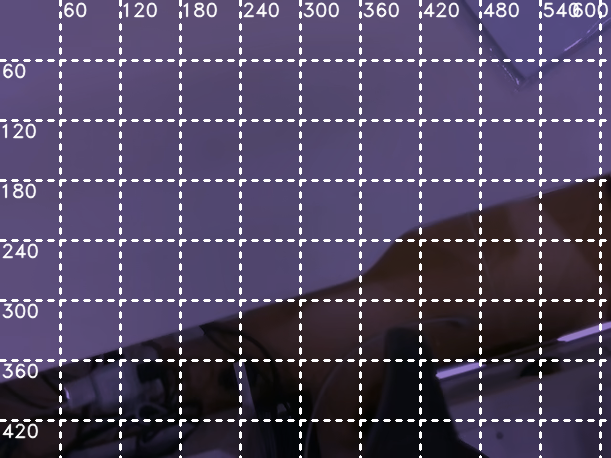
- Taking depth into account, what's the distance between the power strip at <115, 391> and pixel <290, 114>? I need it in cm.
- Roughly 114 centimeters.
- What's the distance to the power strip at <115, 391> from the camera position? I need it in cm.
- Roughly 139 centimeters.
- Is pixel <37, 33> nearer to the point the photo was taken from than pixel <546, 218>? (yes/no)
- Yes.
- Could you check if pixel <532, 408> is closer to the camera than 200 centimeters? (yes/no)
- Yes.
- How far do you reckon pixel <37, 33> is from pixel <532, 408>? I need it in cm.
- Roughly 78 centimeters.
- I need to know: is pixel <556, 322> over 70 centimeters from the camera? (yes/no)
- Yes.
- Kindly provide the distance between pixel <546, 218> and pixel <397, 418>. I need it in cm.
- Roughly 147 centimeters.
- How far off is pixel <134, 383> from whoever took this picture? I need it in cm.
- Roughly 141 centimeters.
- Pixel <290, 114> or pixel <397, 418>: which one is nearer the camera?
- Pixel <397, 418>.
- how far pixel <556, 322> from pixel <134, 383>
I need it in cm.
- Roughly 103 centimeters.
